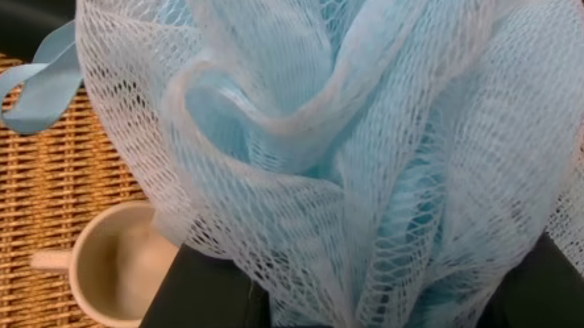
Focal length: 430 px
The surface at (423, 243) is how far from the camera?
Around 7.1 cm.
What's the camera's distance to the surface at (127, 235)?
Around 22.7 cm.
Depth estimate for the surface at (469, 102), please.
Around 7.2 cm.
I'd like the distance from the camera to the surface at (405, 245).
Around 7.1 cm.
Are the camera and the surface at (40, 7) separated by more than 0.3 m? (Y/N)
N.
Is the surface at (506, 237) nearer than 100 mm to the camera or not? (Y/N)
Y.
